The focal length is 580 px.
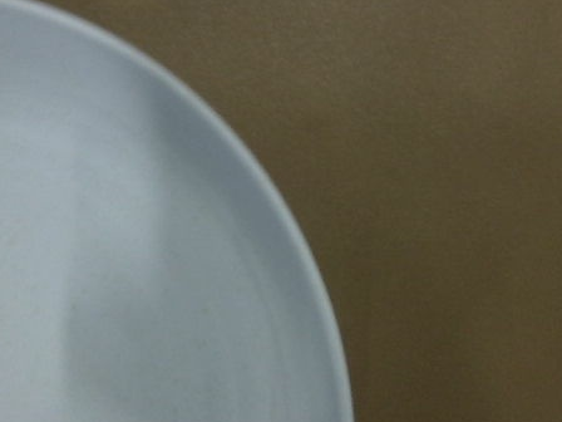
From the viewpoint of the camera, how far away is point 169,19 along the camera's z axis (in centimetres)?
16.9

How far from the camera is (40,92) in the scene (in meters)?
0.162

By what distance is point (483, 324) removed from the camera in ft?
0.558

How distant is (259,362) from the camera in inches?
6.24

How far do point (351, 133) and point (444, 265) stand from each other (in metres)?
0.047

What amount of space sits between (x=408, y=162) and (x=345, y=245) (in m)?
0.030

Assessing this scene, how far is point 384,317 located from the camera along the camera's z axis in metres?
0.170

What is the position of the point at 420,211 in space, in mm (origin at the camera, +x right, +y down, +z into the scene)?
(41, 0, 169)

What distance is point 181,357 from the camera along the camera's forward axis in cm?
16.7

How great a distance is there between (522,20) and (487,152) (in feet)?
0.131

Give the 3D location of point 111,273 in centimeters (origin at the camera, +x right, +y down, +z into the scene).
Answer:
(-5.0, 1.8, 17.0)

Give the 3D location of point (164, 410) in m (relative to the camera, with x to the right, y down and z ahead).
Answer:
(-0.033, 0.057, 0.167)

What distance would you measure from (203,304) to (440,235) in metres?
0.071

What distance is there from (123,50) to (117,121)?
0.077 ft

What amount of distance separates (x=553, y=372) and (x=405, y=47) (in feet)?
0.339

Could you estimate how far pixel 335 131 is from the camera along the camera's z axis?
0.555 feet

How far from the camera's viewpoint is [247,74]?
0.554 ft

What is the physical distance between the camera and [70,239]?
171 millimetres
